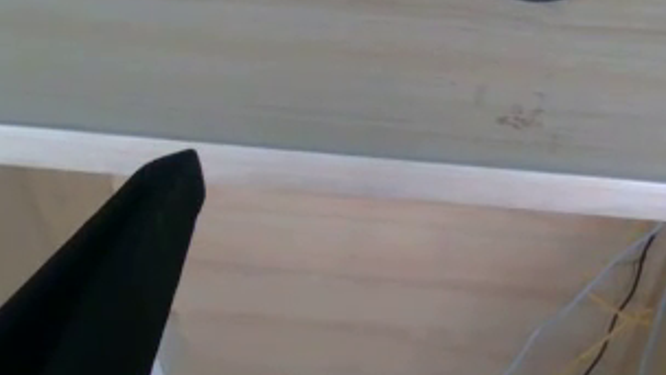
Prompt: what's the real distance the surface at x=331, y=5 to the surface at x=193, y=325
I need it in millimeters.
Response: Around 843 mm, point to point.

Prompt: what's the real distance the surface at x=198, y=327 to the surface at x=226, y=259
I need it in millimeters.
Response: Around 177 mm, point to point.

Prompt: what's the real distance the surface at x=318, y=290 to the surface at x=207, y=262
I need it in millimeters.
Response: Around 156 mm, point to point.

Prompt: Checking: how far is the surface at x=255, y=139 from my camera right now? I need it in millimeters.
Response: Around 267 mm.

Prompt: Quick one: depth of the surface at x=331, y=5? I need it in millimeters.
Response: 346 mm or so.

